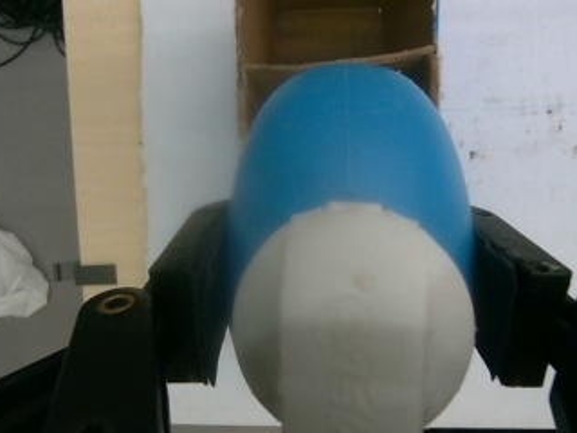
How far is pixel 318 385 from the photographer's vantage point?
0.197 feet

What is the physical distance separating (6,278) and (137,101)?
1024mm

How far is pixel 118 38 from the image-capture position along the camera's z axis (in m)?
0.39

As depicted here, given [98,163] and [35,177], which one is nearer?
[98,163]

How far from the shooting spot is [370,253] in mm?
63

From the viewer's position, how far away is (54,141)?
111.9cm

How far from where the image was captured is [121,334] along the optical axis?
0.205 feet

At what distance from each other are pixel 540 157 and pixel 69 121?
1.16m

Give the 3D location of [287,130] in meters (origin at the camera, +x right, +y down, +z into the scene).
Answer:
(0.000, -0.018, 0.083)

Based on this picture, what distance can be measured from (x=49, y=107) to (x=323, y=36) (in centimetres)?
104.8

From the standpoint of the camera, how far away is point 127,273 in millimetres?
404

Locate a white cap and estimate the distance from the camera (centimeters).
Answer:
[354, 316], 5.9 centimeters

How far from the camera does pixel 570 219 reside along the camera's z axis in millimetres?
343

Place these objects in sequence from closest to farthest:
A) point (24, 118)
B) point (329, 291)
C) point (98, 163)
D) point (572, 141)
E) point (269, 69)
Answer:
point (329, 291), point (269, 69), point (572, 141), point (98, 163), point (24, 118)

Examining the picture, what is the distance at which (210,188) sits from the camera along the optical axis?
37.8 cm

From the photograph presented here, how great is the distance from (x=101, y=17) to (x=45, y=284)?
1.00 metres

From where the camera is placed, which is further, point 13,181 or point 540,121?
point 13,181

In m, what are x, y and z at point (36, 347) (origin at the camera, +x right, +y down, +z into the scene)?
(-0.738, 0.385, 1.163)
